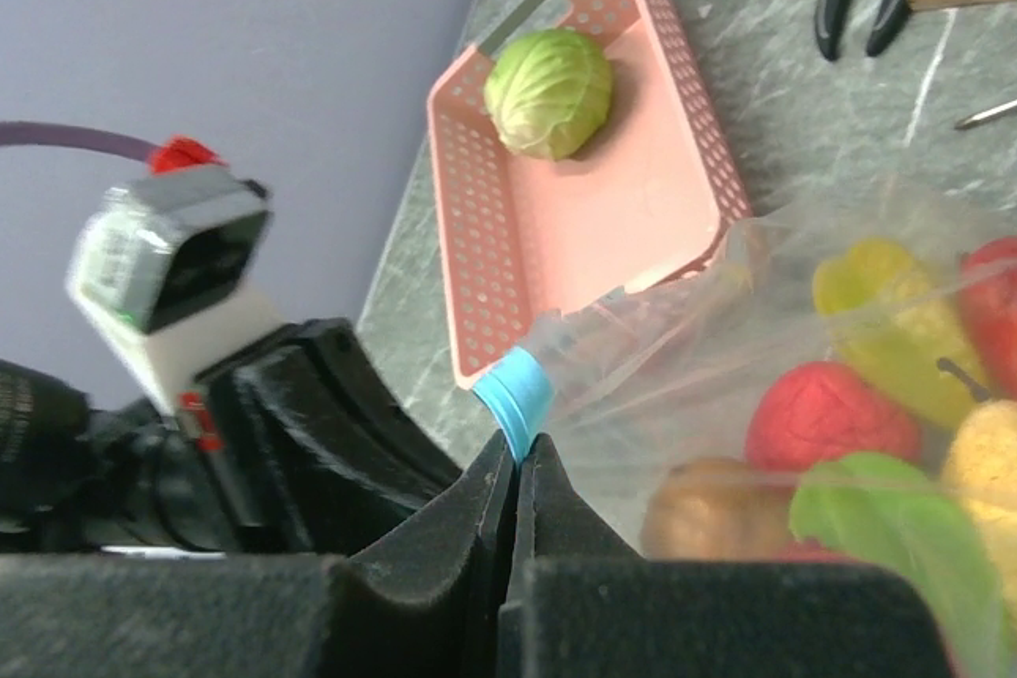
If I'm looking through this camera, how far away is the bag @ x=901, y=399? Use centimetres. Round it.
27 cm.
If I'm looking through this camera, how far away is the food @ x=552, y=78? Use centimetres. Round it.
49 cm.
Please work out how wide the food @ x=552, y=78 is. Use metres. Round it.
0.10 m.
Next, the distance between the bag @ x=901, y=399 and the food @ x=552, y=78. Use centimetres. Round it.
34 cm.
